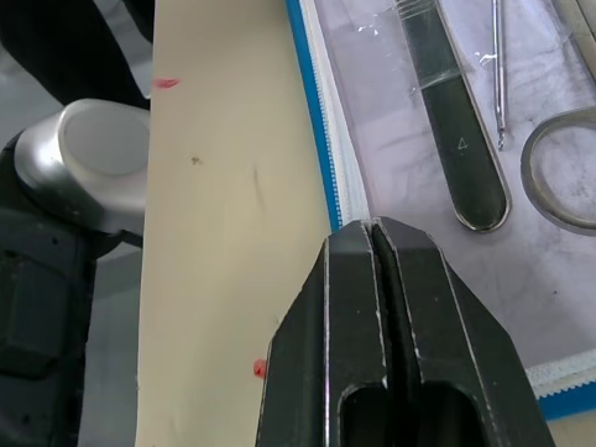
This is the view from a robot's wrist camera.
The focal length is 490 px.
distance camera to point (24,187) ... 0.314 metres
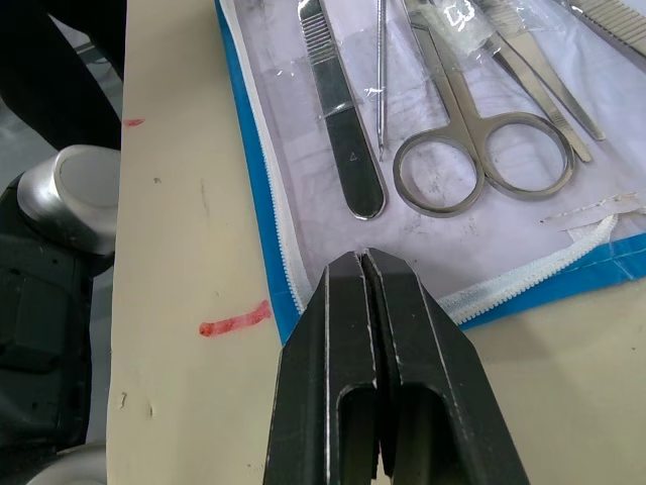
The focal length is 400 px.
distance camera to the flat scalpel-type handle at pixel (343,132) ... 0.122 metres
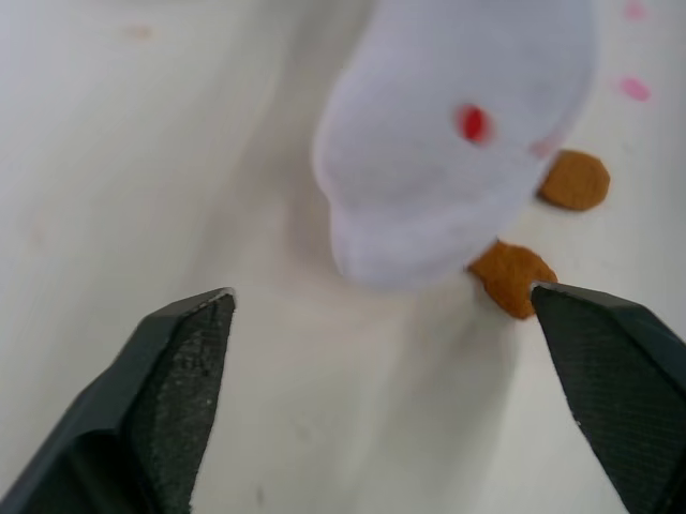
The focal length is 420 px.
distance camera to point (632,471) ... 0.068 metres
